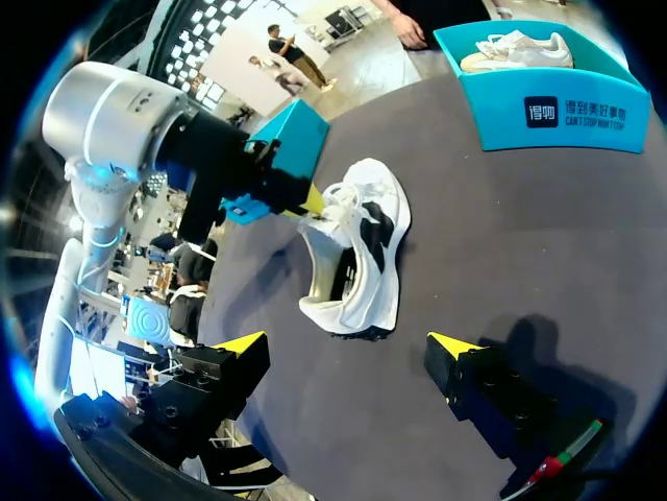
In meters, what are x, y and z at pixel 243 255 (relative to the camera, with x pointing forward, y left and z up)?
(0.652, 0.339, 0.005)

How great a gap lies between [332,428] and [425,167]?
0.457 m

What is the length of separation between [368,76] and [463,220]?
133.39 inches

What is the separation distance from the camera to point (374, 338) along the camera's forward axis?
291 millimetres

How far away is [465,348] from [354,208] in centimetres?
21.6

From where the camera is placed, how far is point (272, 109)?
183.21 inches

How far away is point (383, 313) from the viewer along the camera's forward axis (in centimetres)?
27.1

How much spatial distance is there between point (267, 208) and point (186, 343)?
4.865ft

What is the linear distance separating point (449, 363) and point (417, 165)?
346 mm

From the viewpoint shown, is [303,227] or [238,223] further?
[238,223]

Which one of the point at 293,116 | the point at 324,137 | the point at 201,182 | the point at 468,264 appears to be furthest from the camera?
the point at 324,137

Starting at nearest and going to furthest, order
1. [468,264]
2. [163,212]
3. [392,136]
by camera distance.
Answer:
[468,264] < [392,136] < [163,212]

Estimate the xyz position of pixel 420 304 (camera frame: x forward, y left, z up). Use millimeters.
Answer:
(269, -94, -62)

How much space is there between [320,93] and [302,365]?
4366mm

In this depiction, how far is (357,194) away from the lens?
0.279 metres

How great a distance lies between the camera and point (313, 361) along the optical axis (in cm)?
34.1

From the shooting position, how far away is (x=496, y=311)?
0.673ft

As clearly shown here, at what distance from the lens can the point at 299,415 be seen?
1.031ft

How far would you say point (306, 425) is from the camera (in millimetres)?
298

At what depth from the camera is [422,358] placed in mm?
241

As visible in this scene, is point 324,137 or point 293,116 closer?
point 293,116

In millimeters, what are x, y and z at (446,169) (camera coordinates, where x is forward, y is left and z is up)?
(308, -159, 140)

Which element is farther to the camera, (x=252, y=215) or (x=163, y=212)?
(x=163, y=212)
